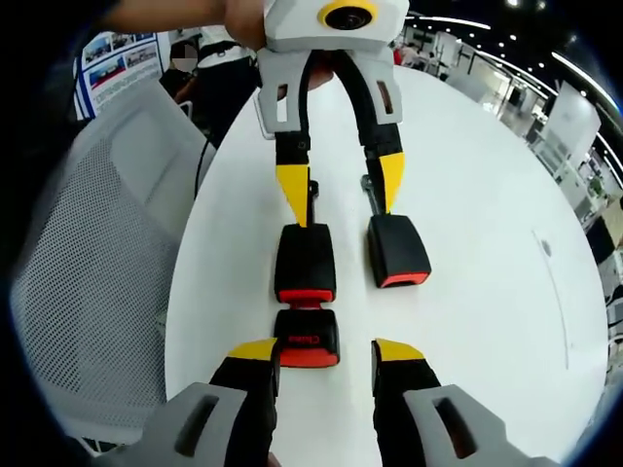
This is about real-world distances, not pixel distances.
Question: How far do you reckon the spot at (x=426, y=298) is from the spot at (x=405, y=95)? Answer in a sentence.
Answer: The spot at (x=426, y=298) and the spot at (x=405, y=95) are 674 millimetres apart.

Question: How much larger is the depth of the spot at (x=164, y=177) than that of the spot at (x=382, y=158)? Answer in a sentence.
Answer: Subtracting the depth of the spot at (x=382, y=158) from that of the spot at (x=164, y=177) gives 96 millimetres.

Question: what depth is the spot at (x=405, y=95) at
Answer in a sentence.
Answer: The estimated depth of the spot at (x=405, y=95) from the camera is 526 millimetres.

Question: closer one? the spot at (x=158, y=170) / the spot at (x=426, y=298)
Answer in a sentence.
Answer: Measured from the camera, the closer of the spot at (x=158, y=170) and the spot at (x=426, y=298) is the spot at (x=426, y=298).

Question: Distance of the spot at (x=427, y=170) from the lens? Answer in a sentence.
Answer: The range from the camera to the spot at (x=427, y=170) is 295 millimetres.

